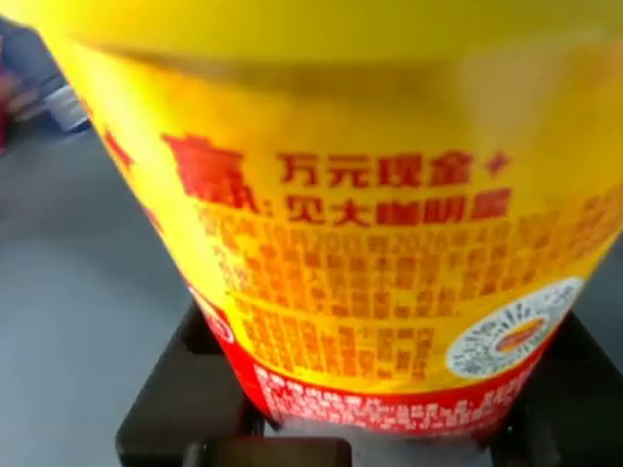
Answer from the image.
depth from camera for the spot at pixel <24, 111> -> That's 39.9 cm.
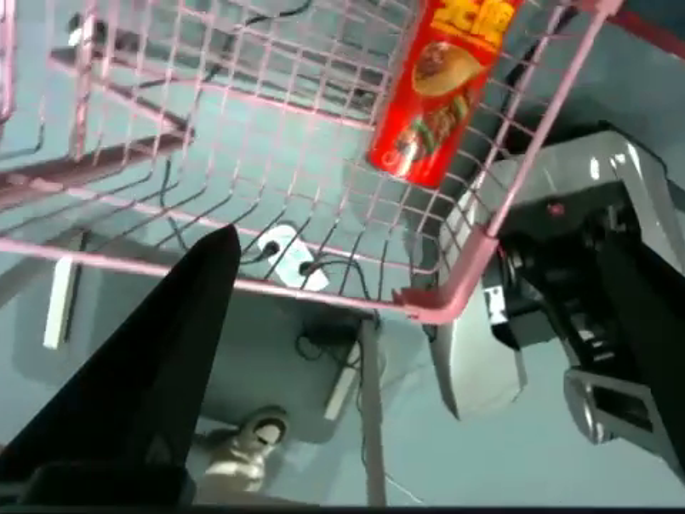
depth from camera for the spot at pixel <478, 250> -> That's 31.5 cm.
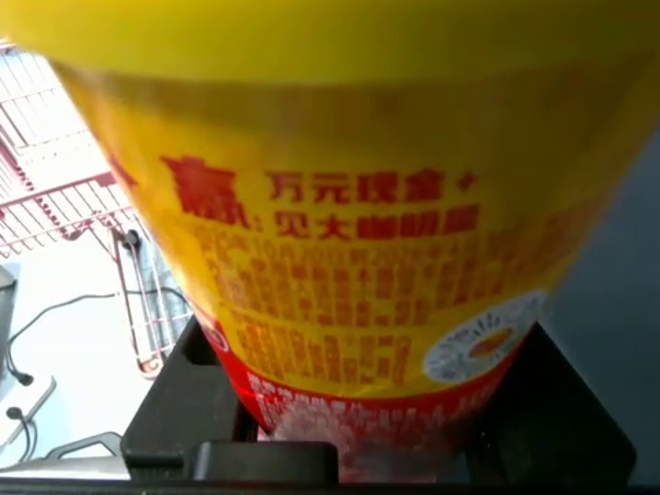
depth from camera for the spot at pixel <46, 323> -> That's 127.7 cm.
